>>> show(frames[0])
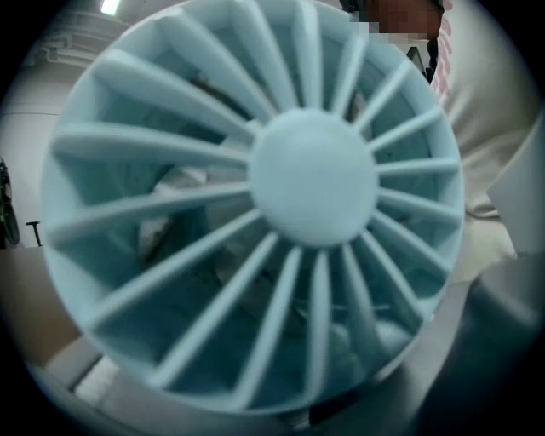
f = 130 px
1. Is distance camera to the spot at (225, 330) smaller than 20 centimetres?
Yes.
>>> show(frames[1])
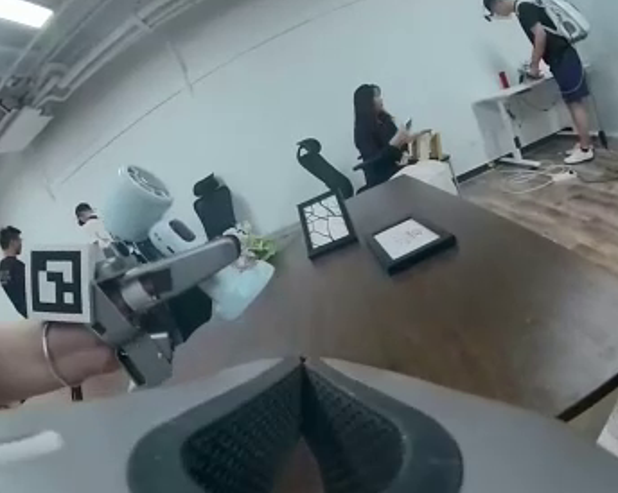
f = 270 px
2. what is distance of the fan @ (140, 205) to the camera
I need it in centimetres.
21.9
